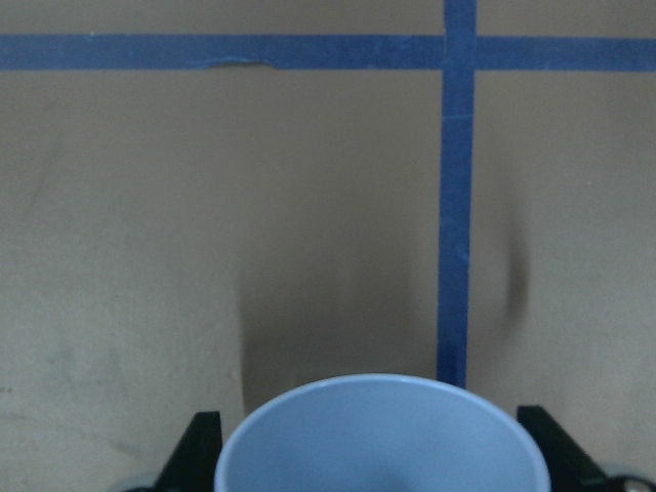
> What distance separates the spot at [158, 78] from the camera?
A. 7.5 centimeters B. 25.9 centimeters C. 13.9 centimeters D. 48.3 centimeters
C. 13.9 centimeters
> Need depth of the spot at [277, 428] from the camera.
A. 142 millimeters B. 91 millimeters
A. 142 millimeters
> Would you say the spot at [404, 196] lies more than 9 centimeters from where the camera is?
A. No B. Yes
B. Yes
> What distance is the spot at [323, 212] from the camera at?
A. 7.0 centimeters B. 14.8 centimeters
B. 14.8 centimeters
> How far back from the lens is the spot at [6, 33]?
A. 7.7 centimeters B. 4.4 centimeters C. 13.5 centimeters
C. 13.5 centimeters
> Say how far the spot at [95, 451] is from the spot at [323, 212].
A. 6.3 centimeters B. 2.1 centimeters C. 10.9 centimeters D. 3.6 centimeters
C. 10.9 centimeters
